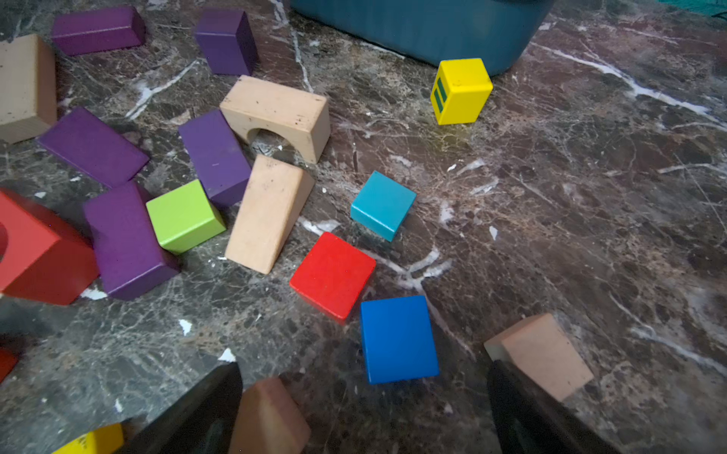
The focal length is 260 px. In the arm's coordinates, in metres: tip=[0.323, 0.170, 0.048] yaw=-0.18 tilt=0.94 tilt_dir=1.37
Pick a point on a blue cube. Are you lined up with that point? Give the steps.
Blue cube: at (397, 338)
Going straight down, the gripper lands at: (358, 378)
Gap right in the picture ≈ 0.015 m
Gap up in the picture ≈ 0.014 m
Picture right, in the arm's axes = (cos(yaw), sin(yaw)) = (cos(-0.18), sin(-0.18)) = (0.984, -0.179)
Picture up, in the arm's axes = (-sin(yaw), cos(yaw)) = (0.179, 0.984)
Move = gap right × picture right + gap up × picture up = 0.015 × (0.984, -0.179) + 0.014 × (0.179, 0.984) = (0.017, 0.011) m
Goal = tip + move = (0.323, 0.170) + (0.017, 0.011) = (0.340, 0.181) m
Distance to move = √(0.017² + 0.011²) = 0.02025 m
Lined up (within 0.02 m)? 0.02025 ≥ 0.02, so no
